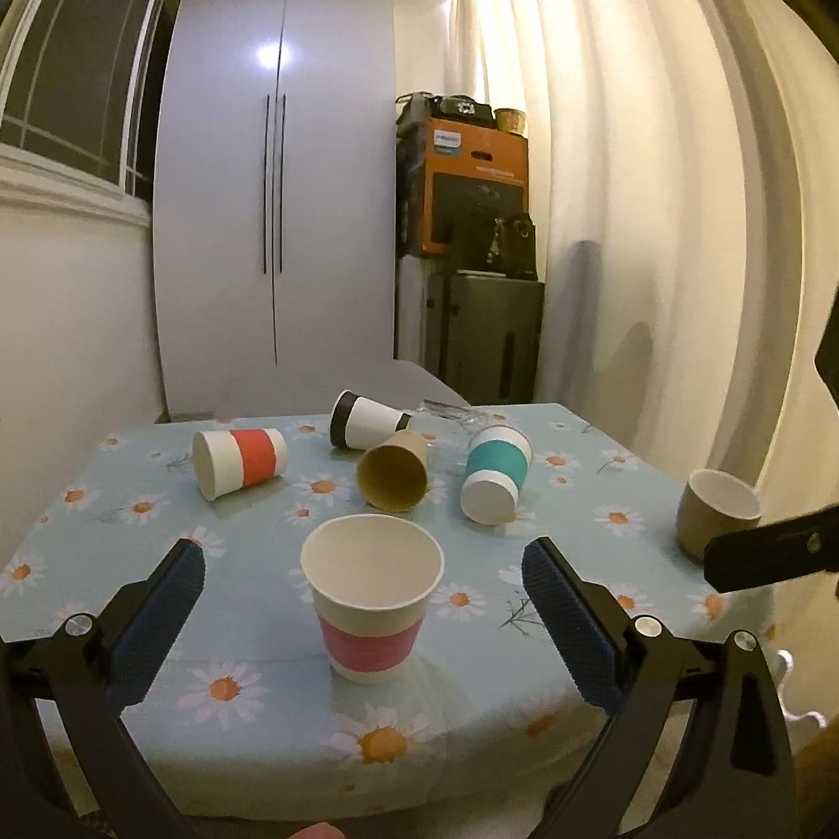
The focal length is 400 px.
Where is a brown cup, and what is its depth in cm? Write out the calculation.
Location: (390, 470)
Edge pixels: (357, 470), (426, 470)
Size in pixels = 426 - 357 = 69 px
Actual size ≈ 6.8 cm
Distance = focal length × actual size / size in pixels = 400 × 6.8 / 69 = 39.4 cm
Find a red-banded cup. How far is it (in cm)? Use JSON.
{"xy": [372, 569], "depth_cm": 21.3}
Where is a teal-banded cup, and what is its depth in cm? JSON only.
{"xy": [498, 452], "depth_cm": 37.6}
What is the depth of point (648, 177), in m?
0.686
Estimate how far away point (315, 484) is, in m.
0.436
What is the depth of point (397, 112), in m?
1.269
